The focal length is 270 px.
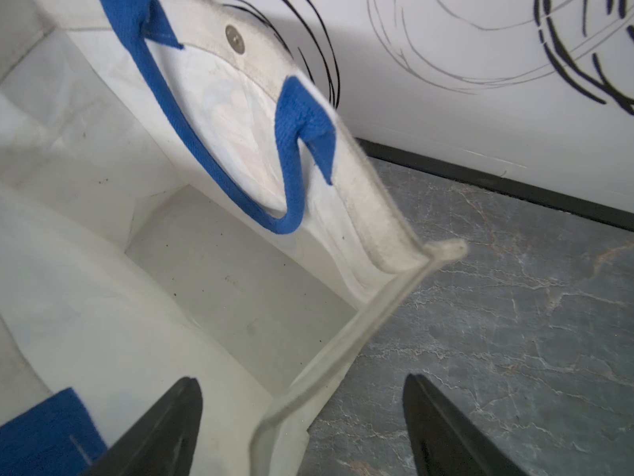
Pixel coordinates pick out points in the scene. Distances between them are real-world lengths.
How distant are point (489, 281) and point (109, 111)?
43.9cm

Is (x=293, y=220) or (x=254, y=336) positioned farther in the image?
(x=254, y=336)

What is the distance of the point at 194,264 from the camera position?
330mm

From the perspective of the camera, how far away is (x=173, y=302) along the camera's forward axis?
311mm

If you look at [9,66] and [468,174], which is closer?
[9,66]

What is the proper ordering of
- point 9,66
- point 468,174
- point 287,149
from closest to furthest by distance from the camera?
point 287,149 → point 9,66 → point 468,174

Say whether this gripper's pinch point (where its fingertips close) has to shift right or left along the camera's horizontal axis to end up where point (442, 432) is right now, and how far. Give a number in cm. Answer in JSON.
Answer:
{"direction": "right", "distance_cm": 3.9}

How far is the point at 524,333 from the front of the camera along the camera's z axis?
11.62 inches

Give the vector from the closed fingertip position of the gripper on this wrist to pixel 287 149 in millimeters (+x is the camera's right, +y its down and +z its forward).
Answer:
(-10, -92, 37)

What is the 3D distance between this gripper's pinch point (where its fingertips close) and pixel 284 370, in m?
0.21

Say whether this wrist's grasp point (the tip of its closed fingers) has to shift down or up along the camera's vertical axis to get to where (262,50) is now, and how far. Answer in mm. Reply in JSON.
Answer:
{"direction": "up", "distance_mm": 139}

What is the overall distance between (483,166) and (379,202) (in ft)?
1.10

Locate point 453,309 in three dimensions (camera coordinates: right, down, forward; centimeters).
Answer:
(15.0, 7.4, 30.6)

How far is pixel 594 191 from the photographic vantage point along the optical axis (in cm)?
34.1

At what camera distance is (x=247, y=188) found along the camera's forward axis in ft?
0.79

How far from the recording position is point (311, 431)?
0.27 meters

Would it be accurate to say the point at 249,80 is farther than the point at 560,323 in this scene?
No

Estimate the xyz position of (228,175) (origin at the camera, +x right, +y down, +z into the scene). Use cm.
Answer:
(-8.3, -5.4, 24.2)

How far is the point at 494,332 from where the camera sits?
29.7 centimetres

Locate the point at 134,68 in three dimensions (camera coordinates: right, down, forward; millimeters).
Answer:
(-149, -129, 208)

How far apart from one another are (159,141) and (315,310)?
0.26m

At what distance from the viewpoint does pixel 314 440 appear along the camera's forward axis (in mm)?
272

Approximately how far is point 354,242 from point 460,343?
224 mm

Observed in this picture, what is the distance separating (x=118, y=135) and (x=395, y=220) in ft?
1.01

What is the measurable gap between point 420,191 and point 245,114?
25.3 centimetres

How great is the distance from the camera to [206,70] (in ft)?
0.56

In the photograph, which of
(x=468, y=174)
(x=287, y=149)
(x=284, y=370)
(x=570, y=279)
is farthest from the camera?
(x=468, y=174)
